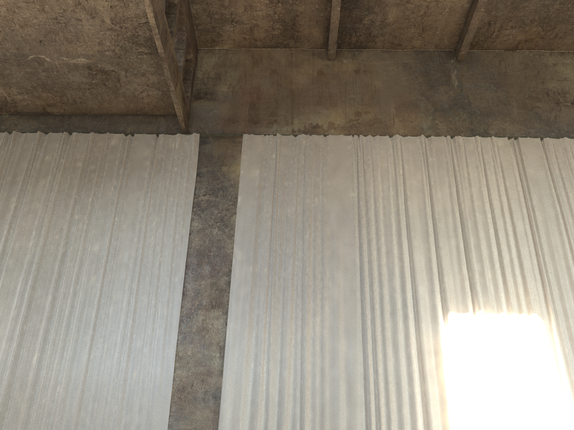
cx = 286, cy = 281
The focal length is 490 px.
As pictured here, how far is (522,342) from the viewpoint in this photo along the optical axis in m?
9.12

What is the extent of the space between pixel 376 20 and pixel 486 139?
3856mm

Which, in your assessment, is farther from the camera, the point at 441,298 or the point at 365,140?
the point at 365,140

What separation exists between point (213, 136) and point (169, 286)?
389 cm

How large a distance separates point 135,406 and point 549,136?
1058 centimetres

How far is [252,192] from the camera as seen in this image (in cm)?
1049

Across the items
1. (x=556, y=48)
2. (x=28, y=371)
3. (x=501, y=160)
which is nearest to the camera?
(x=28, y=371)

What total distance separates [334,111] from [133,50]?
15.0 feet

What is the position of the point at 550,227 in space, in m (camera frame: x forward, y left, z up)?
(10.07, -5.38, 1.10)

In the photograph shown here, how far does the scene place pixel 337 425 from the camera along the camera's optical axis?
27.9 ft

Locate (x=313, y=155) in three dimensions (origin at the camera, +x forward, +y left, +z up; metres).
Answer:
(10.88, -0.58, 2.78)

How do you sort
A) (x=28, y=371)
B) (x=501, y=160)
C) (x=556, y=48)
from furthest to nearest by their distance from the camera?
(x=556, y=48) > (x=501, y=160) > (x=28, y=371)

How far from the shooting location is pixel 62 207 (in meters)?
10.3

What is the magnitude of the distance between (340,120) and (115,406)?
25.8ft

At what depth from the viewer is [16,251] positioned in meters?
9.94

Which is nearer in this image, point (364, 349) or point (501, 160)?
point (364, 349)

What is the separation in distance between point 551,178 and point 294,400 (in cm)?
732

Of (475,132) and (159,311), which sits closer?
(159,311)

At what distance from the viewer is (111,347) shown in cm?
912

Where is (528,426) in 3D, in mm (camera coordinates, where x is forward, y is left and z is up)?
(8545, -4186, -2525)

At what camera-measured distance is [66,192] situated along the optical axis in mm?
10516

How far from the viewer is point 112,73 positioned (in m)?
10.5

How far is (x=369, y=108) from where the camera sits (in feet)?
38.2
